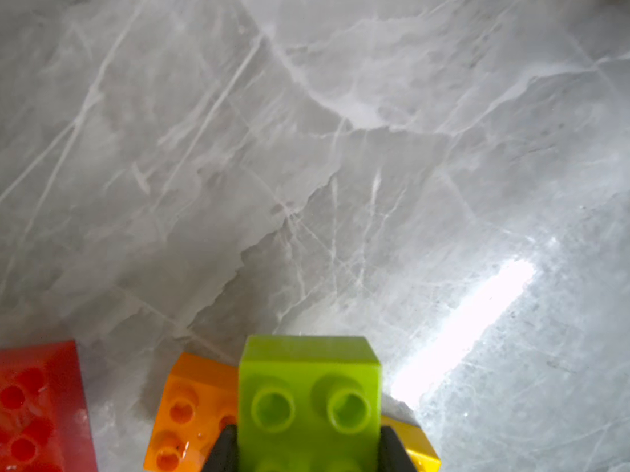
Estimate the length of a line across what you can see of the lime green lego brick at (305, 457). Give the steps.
Real size ≈ 3.0 cm
Edge pixels: (239, 457), (377, 459)
Size in the image = √((377 - 239)² + (459 - 457)²) = 138 px
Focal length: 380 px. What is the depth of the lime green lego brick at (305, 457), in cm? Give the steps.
Depth = focal length × real size / size in the image = 380 × 3.0 / 138 = 8.3 cm
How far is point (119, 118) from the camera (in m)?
0.136
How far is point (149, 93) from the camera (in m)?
0.136
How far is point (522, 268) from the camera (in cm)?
15.0
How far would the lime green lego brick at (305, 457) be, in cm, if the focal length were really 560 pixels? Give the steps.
Depth = focal length × real size / size in the image = 560 × 3.0 / 138 = 12.2 cm
